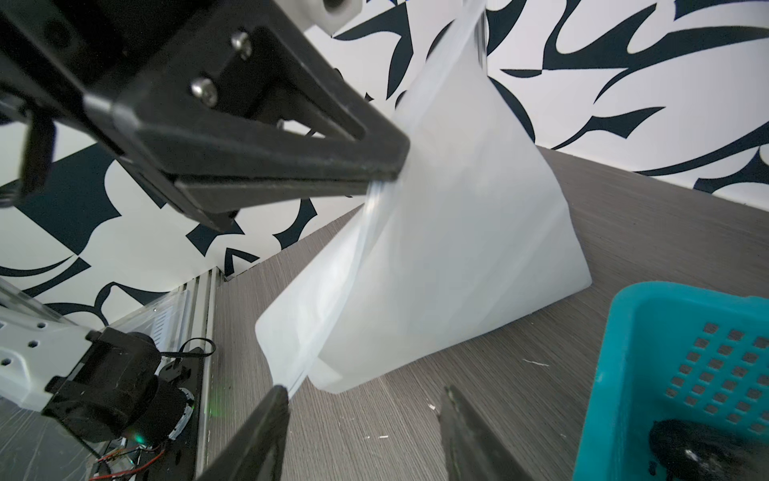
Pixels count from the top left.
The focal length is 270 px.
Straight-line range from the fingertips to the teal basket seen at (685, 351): 25.1 centimeters.
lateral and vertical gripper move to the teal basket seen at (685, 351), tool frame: 22.8 centimeters to the right / 6.6 centimeters down.
